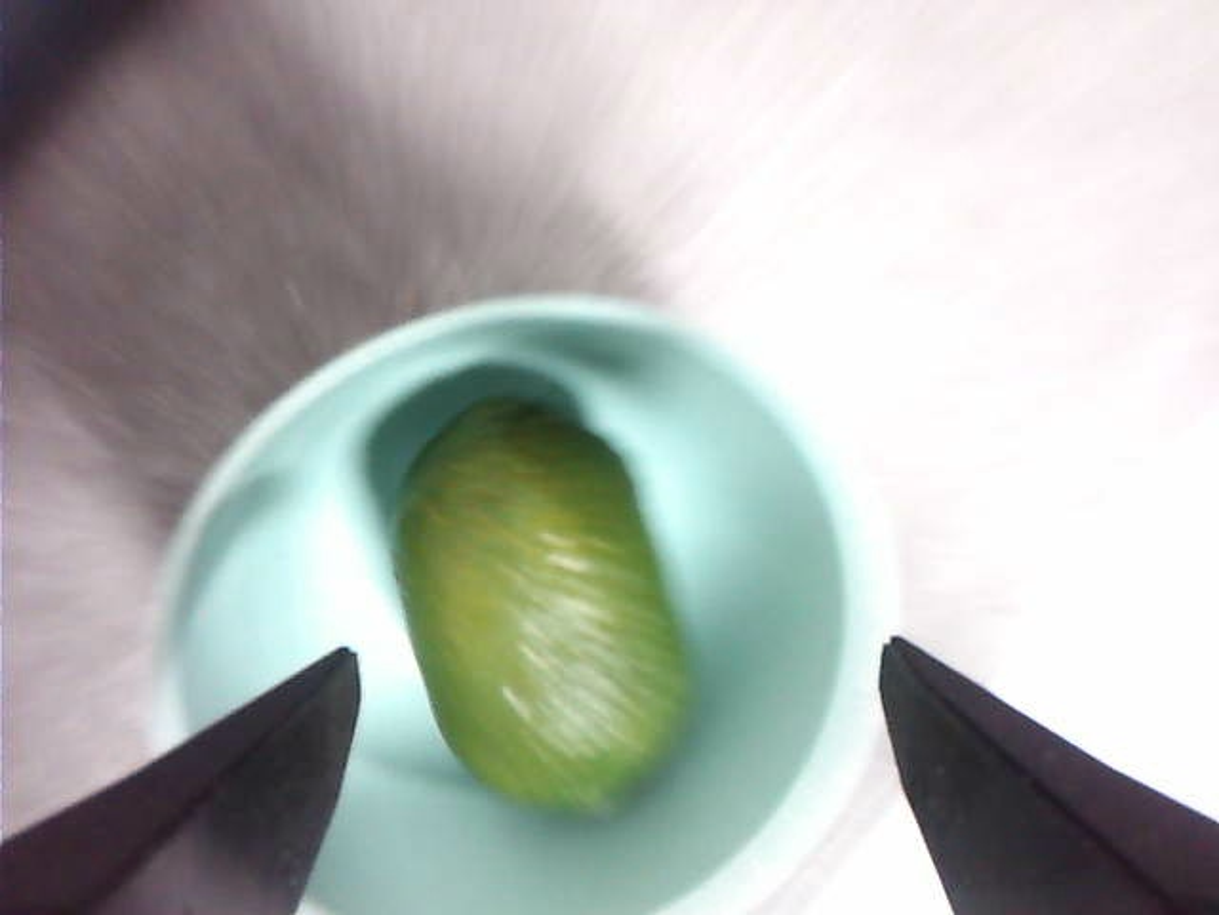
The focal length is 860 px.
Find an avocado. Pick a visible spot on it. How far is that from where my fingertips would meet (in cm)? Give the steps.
Where the fingertips would meet: pixel (630, 665), depth ≈ 12.3 cm
Avocado: pixel (539, 614), depth ≈ 14.7 cm
Forward = object depth - fingertip depth = 14.7 - 12.3 = 2.4 cm
Right of the fingertips ≈ -1.5 cm
Down from the fingertips ≈ -0.3 cm
Total distance = sqrt(forward^2 + right^2 + down^2) = sqrt(2.4^2 + (-1.5)^2 + (-0.3)^2) = 2.8 cm
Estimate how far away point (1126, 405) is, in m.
0.232
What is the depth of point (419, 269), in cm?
18.1
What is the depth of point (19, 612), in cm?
17.7
